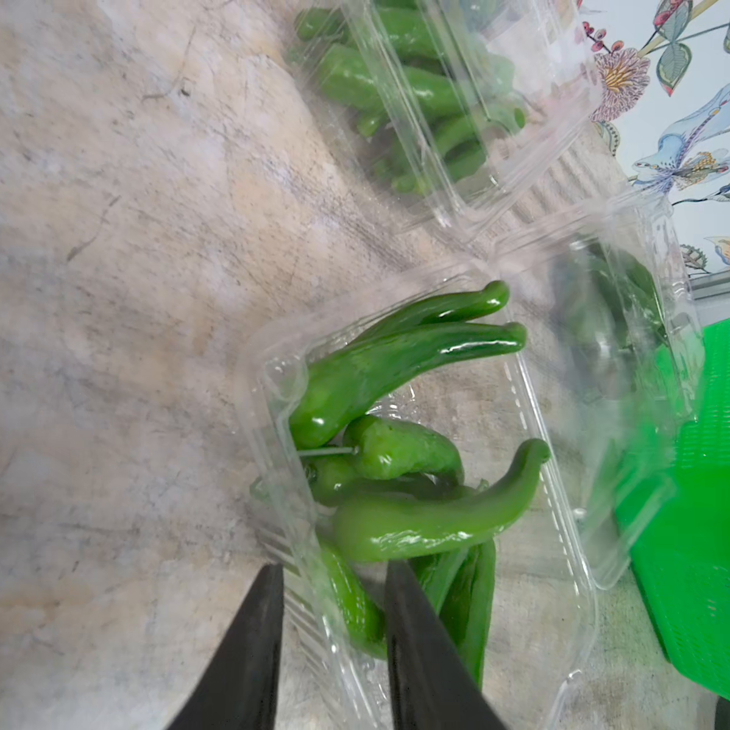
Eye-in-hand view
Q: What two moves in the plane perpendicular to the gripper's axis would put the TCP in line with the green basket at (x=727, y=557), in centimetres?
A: 27.0 centimetres to the right / 15.7 centimetres down.
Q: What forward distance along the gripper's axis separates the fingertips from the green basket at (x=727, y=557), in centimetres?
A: 13.2 centimetres.
